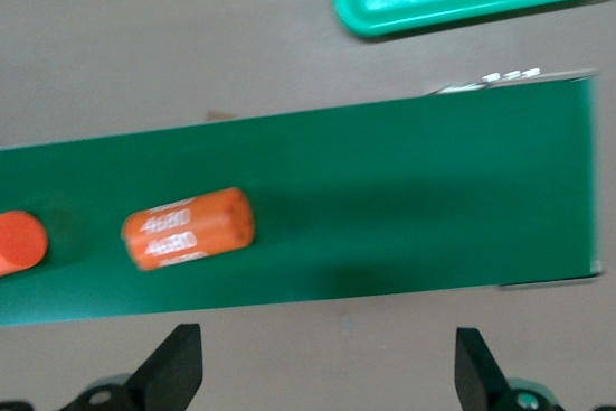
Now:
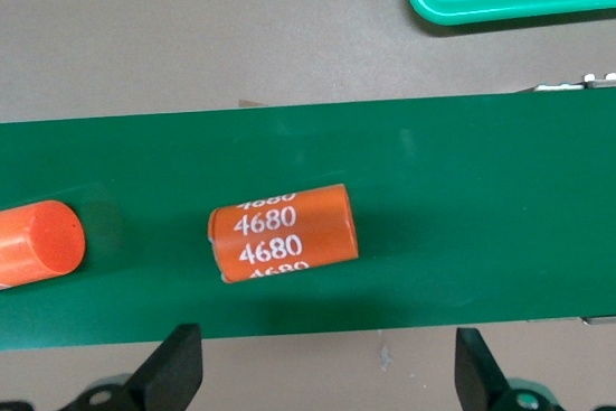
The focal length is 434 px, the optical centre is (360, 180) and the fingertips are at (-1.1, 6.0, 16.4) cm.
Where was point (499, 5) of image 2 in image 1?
[421, 12]
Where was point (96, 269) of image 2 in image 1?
[56, 262]
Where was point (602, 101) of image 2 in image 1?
[499, 98]
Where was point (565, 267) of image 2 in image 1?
[476, 243]
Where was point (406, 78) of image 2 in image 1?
[347, 82]
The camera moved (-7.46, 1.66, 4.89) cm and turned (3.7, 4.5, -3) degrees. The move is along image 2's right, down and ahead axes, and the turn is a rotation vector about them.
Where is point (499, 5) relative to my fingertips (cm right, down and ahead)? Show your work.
Match in image 1: (421, 12)
Lens distortion: small
Corrected for the turn = (421, 12) rotated by (-3.7, -4.5, 3) degrees = (393, 47)
Parallax in x = 393 - 499 = -106 px
Pixels from centre = 393 - 360 = 33 px
Depth = (focal length · move right - pixels from centre · move ahead) / parallax = (434 · (-7.46) - 33 · 4.89) / (-106) = (-3237.64 - 161.37) / (-106) = -3399.01 / (-106) = 32.1 cm
Right of the camera ≈ 10.3 cm
Down from the camera ≈ -13.1 cm
Offset = (right, down, depth) - fingertips = (10.3, -13.1, 32.1) - (-1.1, 6.0, 16.4) = (11.4, -19.1, 15.7) cm
Would the fingertips close on that exact spot? no
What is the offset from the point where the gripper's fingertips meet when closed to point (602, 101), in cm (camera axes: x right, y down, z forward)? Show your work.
Match in image 1: (499, 98)
Lens distortion: small
Corrected for the turn = (499, 98) rotated by (-3.7, -4.5, 3) degrees = (464, 134)
Parallax in x = 464 - 602 = -138 px
Pixels from centre = 464 - 360 = 104 px
Depth = (focal length · move right - pixels from centre · move ahead) / parallax = (434 · (-7.46) - 104 · 4.89) / (-138) = (-3237.64 - 508.56) / (-138) = -3746.2 / (-138) = 27.1 cm
Right of the camera = (x - centre x) · depth / focal length = (602 - 360) · 27.1 / 434 = 15.1 cm
Down from the camera = (y - centre y) · depth / focal length = (101 - 180) · 27.1 / 434 = -4.9 cm
Offset = (right, down, depth) - fingertips = (15.1, -4.9, 27.1) - (-1.1, 6.0, 16.4) = (16.2, -10.9, 10.7) cm
Would the fingertips close on that exact spot? no
